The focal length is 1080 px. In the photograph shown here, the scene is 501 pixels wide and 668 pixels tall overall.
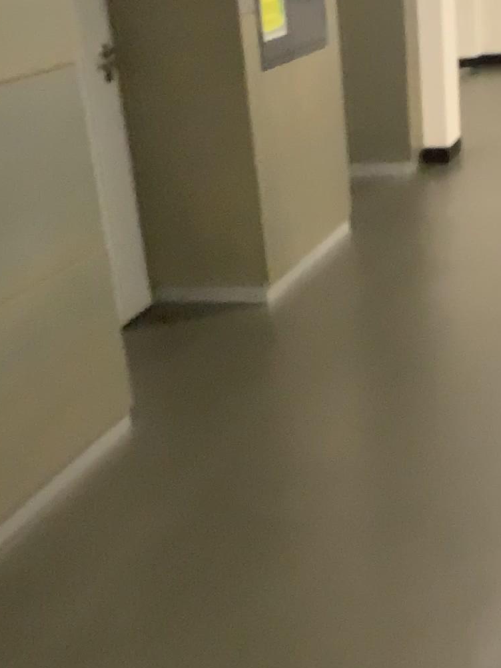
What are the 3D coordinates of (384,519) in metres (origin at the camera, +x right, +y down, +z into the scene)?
(0.33, 0.45, 2.64)

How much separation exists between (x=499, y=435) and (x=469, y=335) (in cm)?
74

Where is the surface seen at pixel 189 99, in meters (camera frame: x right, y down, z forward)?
(-0.23, -0.87, 3.97)

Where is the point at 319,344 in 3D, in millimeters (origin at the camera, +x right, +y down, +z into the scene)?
(240, 37, 3740)

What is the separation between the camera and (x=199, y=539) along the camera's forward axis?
8.67ft

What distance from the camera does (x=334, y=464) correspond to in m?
2.93

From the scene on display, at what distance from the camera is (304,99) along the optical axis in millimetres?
4453

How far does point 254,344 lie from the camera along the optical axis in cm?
382

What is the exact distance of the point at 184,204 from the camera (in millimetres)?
4133

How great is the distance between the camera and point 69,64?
9.56 feet

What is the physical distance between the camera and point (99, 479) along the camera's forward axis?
9.80 feet

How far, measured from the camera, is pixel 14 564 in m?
2.62

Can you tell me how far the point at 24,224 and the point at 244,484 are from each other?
0.89 meters

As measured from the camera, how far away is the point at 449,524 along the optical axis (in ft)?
8.46
